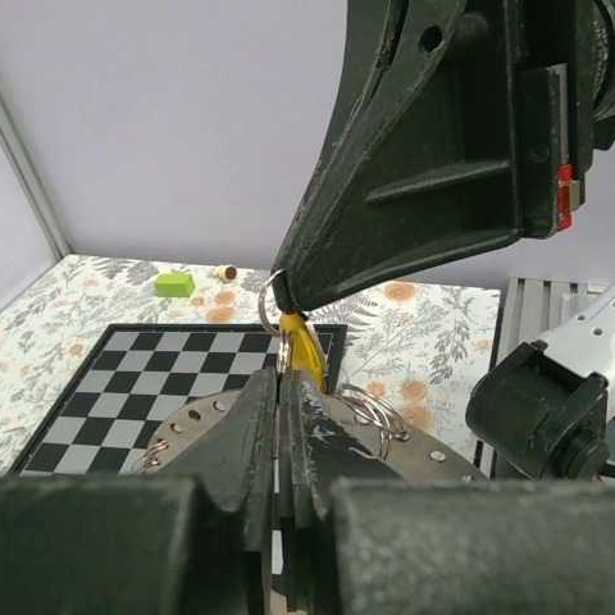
Input: Is the gap between the fingertips and the yellow tag smaller than 3 cm? True or false?
Output: True.
